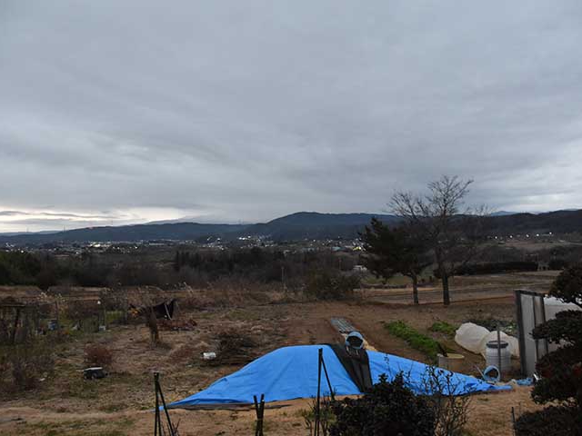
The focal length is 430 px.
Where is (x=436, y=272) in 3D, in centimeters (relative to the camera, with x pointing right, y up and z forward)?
(1131, -424, 3353)

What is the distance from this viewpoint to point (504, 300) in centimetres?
2142

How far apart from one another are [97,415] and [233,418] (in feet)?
7.67

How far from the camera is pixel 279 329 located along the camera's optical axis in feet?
52.7

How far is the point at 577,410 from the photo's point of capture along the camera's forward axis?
12.2 ft

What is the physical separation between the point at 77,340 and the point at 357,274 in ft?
65.9

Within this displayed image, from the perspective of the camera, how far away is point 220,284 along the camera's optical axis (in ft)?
94.5

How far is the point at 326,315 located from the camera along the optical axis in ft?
62.6

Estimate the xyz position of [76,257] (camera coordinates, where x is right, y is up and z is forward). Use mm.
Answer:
(-28501, -5302, 57714)

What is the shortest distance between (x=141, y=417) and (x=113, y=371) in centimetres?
429

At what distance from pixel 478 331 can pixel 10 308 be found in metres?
16.5

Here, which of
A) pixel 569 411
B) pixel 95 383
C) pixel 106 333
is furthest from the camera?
pixel 106 333

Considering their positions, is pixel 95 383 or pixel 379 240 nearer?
pixel 95 383

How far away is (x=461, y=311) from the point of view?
1851cm

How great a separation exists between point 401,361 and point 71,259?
51133 mm

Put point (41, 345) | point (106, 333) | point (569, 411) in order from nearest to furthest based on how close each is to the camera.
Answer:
point (569, 411) → point (41, 345) → point (106, 333)

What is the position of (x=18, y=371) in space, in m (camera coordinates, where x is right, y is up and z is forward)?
(-5.67, -3.22, 9.04)

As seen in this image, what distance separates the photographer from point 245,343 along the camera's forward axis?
42.5 ft

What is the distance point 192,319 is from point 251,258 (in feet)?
115

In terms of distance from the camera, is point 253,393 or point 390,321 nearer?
point 253,393

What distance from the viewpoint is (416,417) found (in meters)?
3.02

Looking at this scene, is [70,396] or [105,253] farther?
[105,253]

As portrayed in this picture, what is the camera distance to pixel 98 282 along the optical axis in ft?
139
